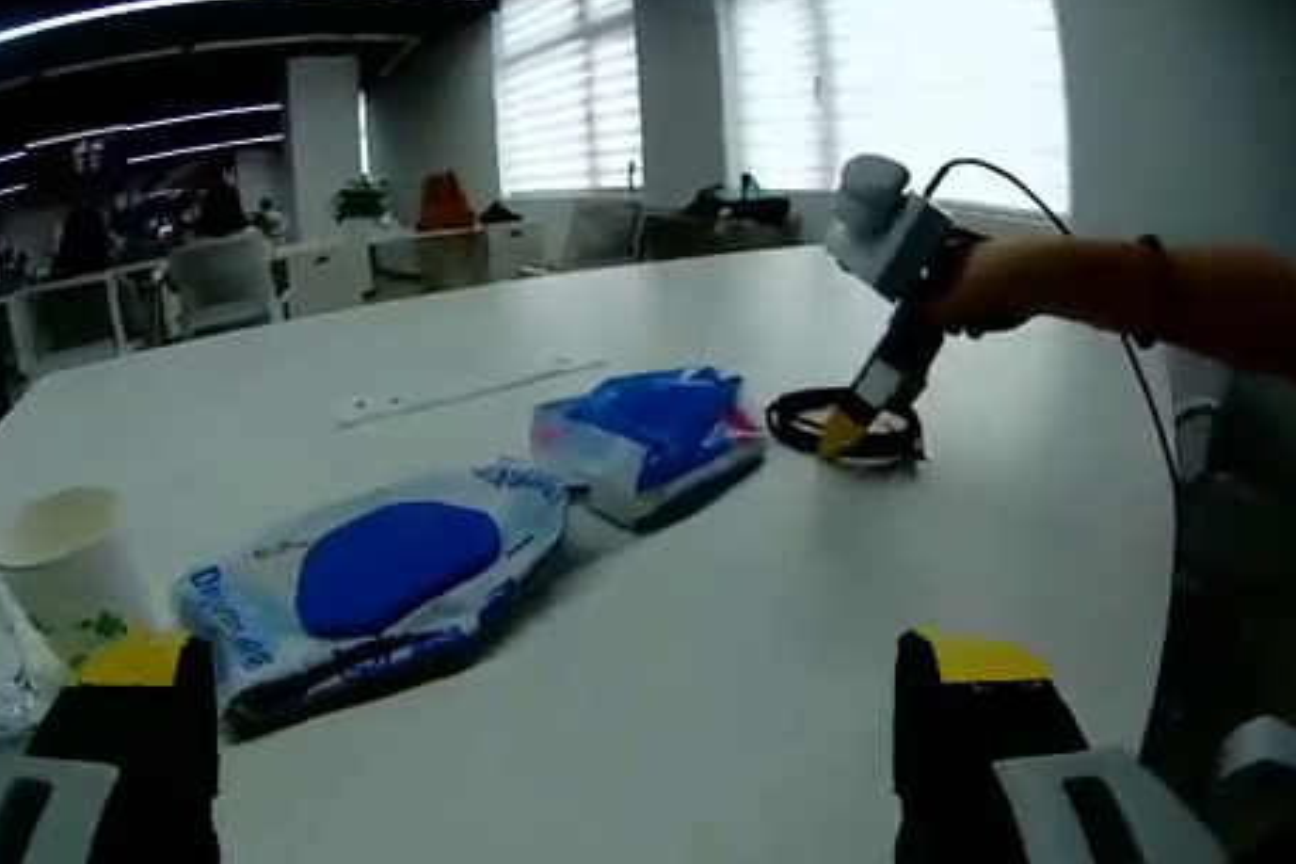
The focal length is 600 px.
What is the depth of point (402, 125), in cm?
579.8
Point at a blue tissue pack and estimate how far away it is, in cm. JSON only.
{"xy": [659, 427], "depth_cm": 35.0}
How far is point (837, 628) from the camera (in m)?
0.233
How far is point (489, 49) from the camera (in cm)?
454.5
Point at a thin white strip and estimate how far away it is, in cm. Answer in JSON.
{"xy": [467, 391], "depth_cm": 58.6}
